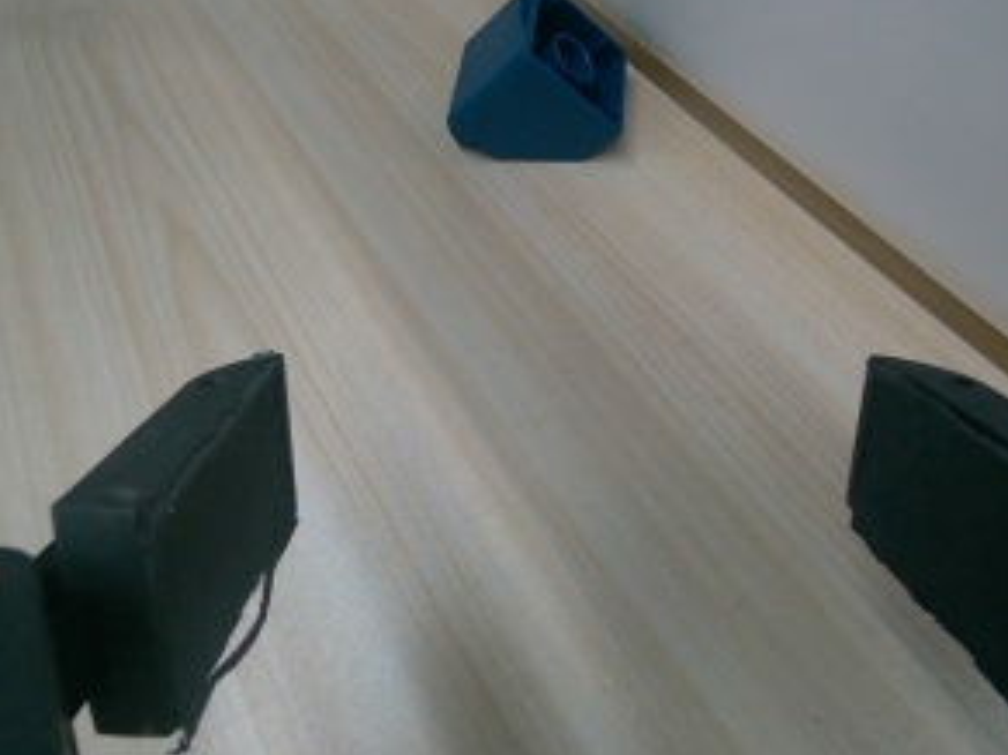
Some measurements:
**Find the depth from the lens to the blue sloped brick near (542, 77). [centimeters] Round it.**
17 cm.

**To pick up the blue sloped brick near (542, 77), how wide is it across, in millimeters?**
44 mm.

